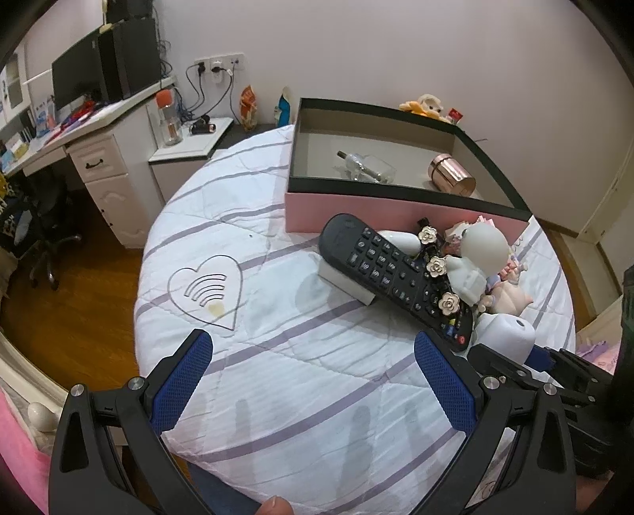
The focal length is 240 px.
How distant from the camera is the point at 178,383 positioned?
7.3 centimetres

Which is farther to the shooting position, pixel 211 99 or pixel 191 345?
pixel 211 99

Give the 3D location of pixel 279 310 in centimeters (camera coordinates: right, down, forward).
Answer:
(-2.3, 3.6, 17.4)

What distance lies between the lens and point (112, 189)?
732 mm

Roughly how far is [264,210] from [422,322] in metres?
0.176

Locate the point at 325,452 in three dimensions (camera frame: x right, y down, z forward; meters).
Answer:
(0.009, 0.118, 0.116)

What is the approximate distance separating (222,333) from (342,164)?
242mm

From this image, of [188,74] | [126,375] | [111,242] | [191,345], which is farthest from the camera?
[111,242]

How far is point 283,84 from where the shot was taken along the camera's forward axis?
0.919 m

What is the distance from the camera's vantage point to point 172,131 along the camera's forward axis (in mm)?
826

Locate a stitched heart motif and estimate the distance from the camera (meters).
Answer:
(207, 289), 0.178 meters

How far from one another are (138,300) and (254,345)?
113 mm

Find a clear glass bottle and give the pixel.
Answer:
(366, 166)

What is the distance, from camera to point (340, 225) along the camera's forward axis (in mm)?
160

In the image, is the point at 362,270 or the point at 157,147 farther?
the point at 157,147

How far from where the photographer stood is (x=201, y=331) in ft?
0.327

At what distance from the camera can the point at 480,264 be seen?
15.5 cm

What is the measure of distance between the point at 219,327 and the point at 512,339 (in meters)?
0.207

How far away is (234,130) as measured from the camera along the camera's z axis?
1.006m
